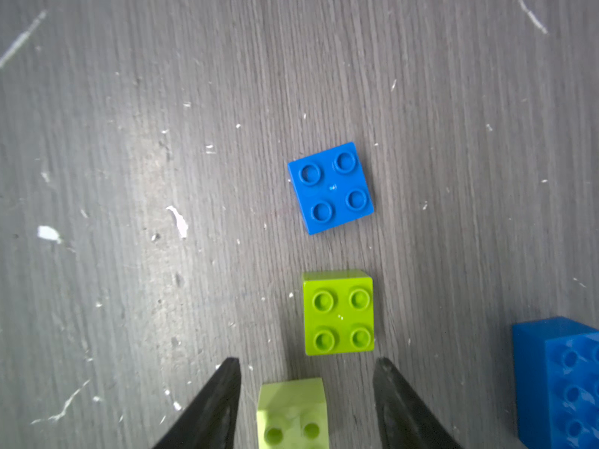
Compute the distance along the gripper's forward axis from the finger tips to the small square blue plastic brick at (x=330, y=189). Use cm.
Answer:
4.3 cm
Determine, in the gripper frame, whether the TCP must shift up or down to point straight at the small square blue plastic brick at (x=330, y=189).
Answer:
Up
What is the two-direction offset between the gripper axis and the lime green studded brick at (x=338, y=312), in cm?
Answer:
0.9 cm to the right / 0.6 cm up
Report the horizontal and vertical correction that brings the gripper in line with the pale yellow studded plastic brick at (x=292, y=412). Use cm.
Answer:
1.1 cm to the left / 3.0 cm down
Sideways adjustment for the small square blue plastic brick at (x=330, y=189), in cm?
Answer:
0.6 cm to the right
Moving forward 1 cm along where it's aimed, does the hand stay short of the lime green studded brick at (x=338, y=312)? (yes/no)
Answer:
Yes
